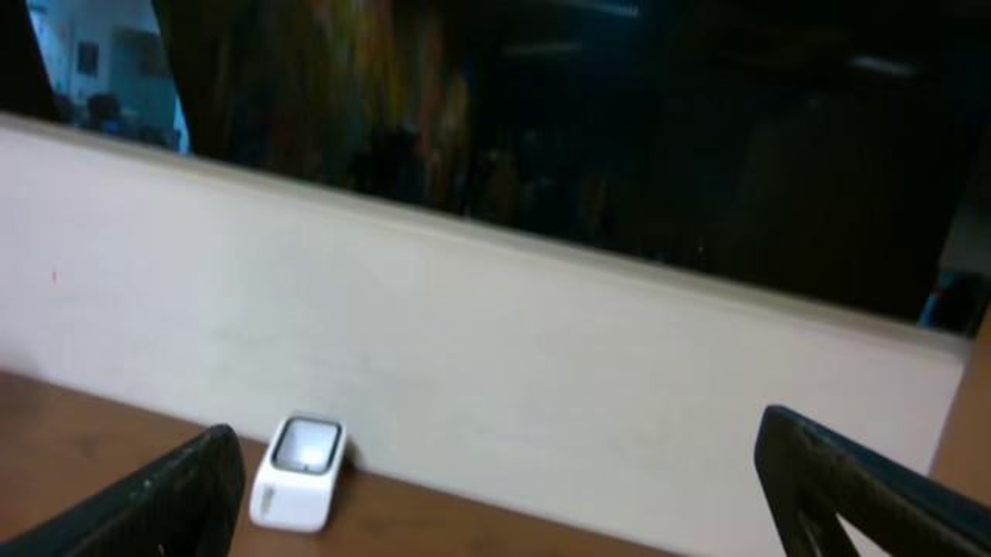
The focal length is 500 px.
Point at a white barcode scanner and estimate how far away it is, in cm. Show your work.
Position in the image: (304, 455)
Endpoints: (260, 463), (335, 483)
Size in the image = sqrt((335 - 260)^2 + (483 - 463)^2) = 78 px
Actual size: about 8.9 cm
Depth = focal length * actual size / size in the image = 500 * 8.9 / 78 = 57.1 cm
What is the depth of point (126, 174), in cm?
71.1
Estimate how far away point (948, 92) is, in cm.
60.0
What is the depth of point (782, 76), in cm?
62.1
